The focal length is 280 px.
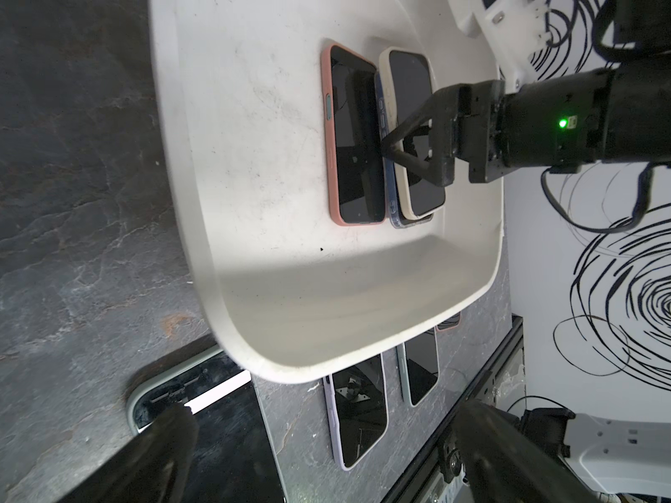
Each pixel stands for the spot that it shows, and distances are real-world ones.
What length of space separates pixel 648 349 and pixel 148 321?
79.1 cm

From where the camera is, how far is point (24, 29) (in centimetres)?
12.6

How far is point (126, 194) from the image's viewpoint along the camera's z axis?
0.507 feet

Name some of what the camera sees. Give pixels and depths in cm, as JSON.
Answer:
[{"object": "blue phone", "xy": [391, 200], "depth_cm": 30.0}, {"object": "pink-cased phone", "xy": [353, 144], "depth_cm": 26.6}, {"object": "storage box", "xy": [256, 195], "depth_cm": 20.8}]

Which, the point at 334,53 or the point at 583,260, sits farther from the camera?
the point at 583,260

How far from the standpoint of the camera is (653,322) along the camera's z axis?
0.525 m

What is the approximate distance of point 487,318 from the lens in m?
0.534

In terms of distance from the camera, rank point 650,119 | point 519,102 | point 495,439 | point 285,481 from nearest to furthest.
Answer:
point 495,439
point 650,119
point 519,102
point 285,481

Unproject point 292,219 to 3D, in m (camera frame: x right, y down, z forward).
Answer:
(-0.036, -0.025, 0.231)

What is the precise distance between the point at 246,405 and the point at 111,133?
18.0 centimetres

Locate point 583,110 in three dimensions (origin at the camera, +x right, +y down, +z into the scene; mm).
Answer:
(156, -83, 184)

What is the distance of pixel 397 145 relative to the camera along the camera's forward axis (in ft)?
0.897

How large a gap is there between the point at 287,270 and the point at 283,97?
13.0cm

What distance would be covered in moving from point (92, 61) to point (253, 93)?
3.67 inches

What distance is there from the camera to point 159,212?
0.167 meters

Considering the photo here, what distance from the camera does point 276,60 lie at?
8.61 inches

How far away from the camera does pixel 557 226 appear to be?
23.21 inches

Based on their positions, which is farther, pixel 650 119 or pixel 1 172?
pixel 650 119
